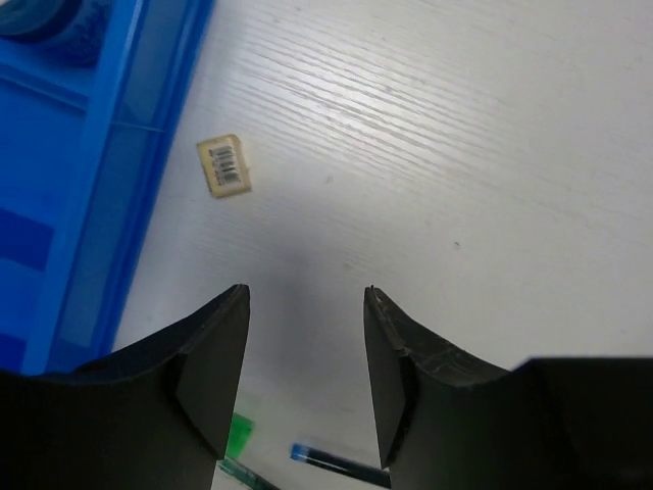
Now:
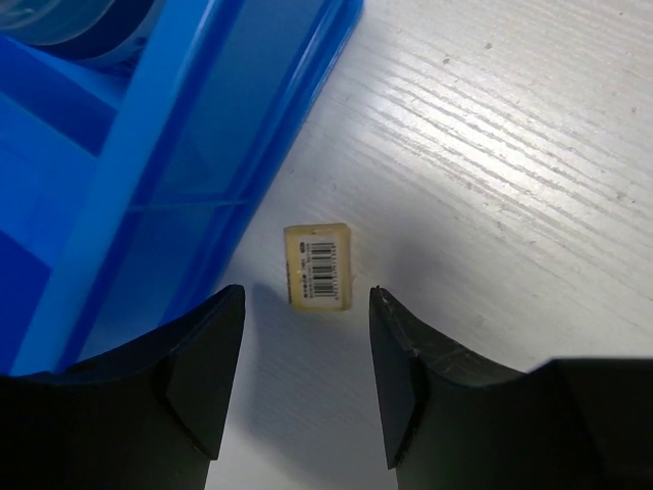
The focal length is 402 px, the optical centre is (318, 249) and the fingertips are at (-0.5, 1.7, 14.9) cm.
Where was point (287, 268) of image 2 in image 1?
[203, 170]
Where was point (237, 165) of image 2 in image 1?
[157, 103]
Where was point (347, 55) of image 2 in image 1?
[213, 24]
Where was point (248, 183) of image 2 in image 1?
[165, 116]
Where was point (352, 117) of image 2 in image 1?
[225, 65]
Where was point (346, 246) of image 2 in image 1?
[239, 150]
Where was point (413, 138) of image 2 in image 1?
[267, 73]
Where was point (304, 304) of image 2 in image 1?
[221, 191]
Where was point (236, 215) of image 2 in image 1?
[161, 141]
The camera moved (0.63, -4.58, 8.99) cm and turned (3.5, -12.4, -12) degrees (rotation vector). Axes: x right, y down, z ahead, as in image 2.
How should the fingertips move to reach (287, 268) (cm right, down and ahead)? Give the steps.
Same point in image 1: (203, 170)
Lens distortion: small
Corrected for the turn = (203, 170) rotated by (-3.5, 12.4, 12) degrees = (308, 185)
Parallax in y = 185 - 268 = -83 px
Pixels from centre = 185 - 249 = -64 px
Depth = (focal length × move down - pixels from centre × move ahead) / parallax = (402 × (-4.58) - (-64) × 8.99) / (-83) = (-1841.16 - (-575.36)) / (-83) = -1265.8 / (-83) = 15.3 cm
Right of the camera = (x - centre x) × depth / focal length = (287 - 318) × 15.3 / 402 = -1.2 cm
Down from the camera = (y - centre y) × depth / focal length = (268 - 249) × 15.3 / 402 = 0.7 cm
Offset = (right, down, depth) - fingertips = (-1.2, 0.7, 15.3) - (-0.5, 1.7, 14.9) = (-0.7, -1.0, 0.4) cm
Between the fingers? maybe
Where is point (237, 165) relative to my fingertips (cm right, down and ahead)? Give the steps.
Same point in image 1: (157, 103)
Lens distortion: small
Corrected for the turn = (157, 103) rotated by (-3.5, 12.4, 12) degrees = (281, 118)
Parallax in y = 118 - 165 = -47 px
Pixels from centre = 118 - 249 = -131 px
Depth = (focal length × move down - pixels from centre × move ahead) / parallax = (402 × (-4.58) - (-131) × 8.99) / (-47) = (-1841.16 - (-1177.69)) / (-47) = -663.47 / (-47) = 14.1 cm
Right of the camera = (x - centre x) × depth / focal length = (237 - 318) × 14.1 / 402 = -2.8 cm
Down from the camera = (y - centre y) × depth / focal length = (165 - 249) × 14.1 / 402 = -2.9 cm
Offset = (right, down, depth) - fingertips = (-2.8, -2.9, 14.1) - (-0.5, 1.7, 14.9) = (-2.3, -4.6, -0.8) cm
Between the fingers? no
